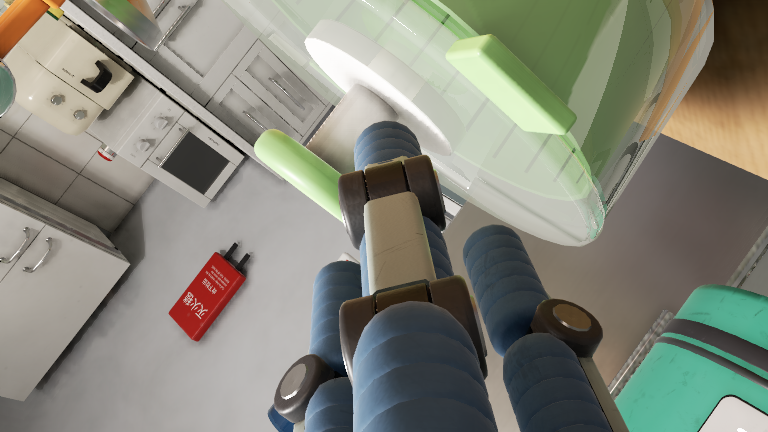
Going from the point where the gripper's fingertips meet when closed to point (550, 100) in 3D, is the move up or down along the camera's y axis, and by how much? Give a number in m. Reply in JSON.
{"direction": "up", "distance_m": 0.045}

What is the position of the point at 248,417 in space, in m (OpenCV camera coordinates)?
(-0.446, 0.663, 2.386)

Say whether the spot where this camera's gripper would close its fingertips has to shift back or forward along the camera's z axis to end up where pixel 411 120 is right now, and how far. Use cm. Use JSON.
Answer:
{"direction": "forward", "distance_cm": 16.7}

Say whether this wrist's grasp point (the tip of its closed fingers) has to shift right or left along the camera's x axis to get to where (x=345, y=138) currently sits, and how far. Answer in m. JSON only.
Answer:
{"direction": "left", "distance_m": 0.025}

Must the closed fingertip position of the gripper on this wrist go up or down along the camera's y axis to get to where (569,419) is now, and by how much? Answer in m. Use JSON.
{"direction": "down", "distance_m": 0.026}

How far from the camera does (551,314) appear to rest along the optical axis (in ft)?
0.503

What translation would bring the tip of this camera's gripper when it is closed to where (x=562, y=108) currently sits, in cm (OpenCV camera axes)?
(4.8, -4.3, 4.5)

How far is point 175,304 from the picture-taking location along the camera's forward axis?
2.681 meters

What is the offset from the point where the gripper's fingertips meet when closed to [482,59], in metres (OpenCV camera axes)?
(0.022, -0.056, 0.036)

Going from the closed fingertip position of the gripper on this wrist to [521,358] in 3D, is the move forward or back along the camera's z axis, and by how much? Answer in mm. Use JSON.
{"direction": "back", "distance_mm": 31}

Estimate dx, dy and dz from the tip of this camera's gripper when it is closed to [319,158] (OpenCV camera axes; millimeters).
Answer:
(-35, -35, 145)

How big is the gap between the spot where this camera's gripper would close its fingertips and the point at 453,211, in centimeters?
175.1

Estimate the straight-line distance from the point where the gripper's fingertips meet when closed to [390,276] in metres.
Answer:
0.069

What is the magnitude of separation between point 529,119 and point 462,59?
2.9 centimetres

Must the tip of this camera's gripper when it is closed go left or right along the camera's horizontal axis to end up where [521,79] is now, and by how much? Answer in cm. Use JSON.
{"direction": "right", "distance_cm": 3.4}

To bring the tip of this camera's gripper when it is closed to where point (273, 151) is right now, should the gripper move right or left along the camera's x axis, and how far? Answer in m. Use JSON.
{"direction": "left", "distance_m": 0.056}

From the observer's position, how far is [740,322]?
0.587 meters

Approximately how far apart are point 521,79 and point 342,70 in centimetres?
14.7

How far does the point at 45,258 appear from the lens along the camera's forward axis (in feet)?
8.350
